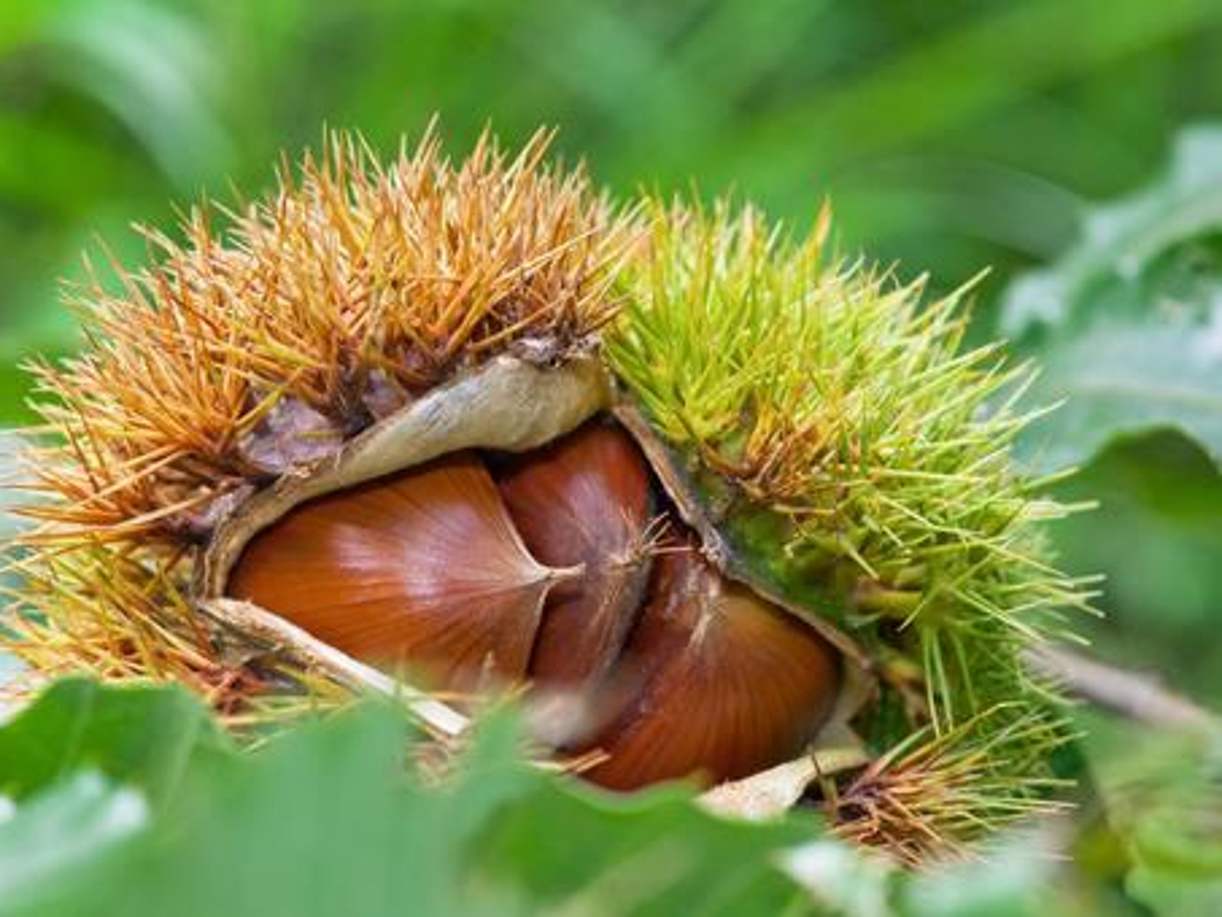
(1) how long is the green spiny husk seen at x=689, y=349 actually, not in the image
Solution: Estimated 8.3 centimetres.
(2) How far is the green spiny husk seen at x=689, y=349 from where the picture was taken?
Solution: About 22.5 centimetres from the camera.
